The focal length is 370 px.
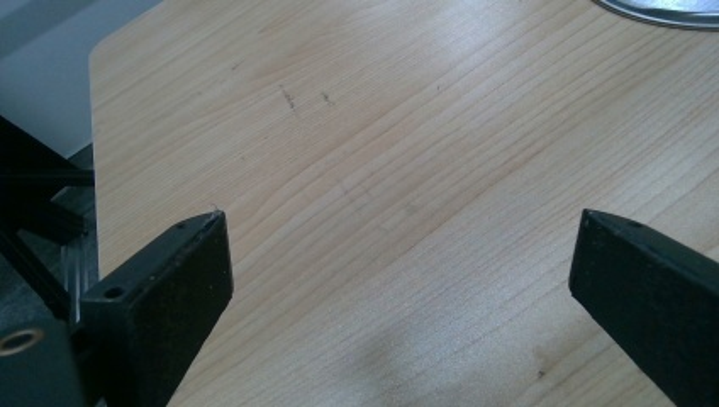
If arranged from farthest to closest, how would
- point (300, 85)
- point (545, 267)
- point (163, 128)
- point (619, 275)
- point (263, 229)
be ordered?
point (163, 128) → point (300, 85) → point (263, 229) → point (545, 267) → point (619, 275)

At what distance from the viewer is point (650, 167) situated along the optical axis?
145 mm

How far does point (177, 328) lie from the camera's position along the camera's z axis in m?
0.075

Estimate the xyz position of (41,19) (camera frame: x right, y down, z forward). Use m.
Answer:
(-0.909, -0.527, 1.046)

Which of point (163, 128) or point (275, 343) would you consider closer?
point (275, 343)

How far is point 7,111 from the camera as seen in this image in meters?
1.141

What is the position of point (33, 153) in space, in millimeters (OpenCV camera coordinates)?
(-924, -143, 1033)

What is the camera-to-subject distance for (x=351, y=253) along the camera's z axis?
16.9 centimetres

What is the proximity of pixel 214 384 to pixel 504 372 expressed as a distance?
119 mm

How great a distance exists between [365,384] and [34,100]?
1505 millimetres

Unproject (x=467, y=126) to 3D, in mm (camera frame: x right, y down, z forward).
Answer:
(54, -39, 184)

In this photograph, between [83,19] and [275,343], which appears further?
[83,19]

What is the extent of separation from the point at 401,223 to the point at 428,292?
35mm

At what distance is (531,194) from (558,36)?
3.91 inches

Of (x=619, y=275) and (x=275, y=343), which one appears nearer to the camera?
(x=619, y=275)

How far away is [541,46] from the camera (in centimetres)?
19.5

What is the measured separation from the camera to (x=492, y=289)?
141 millimetres

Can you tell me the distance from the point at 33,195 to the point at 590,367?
54.50 inches

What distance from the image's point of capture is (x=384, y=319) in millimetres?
149

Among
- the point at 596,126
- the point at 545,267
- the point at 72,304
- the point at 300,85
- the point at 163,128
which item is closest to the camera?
the point at 545,267

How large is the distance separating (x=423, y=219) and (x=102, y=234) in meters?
0.202

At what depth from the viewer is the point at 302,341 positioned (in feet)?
0.508

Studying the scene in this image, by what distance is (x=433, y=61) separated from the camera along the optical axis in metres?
0.215
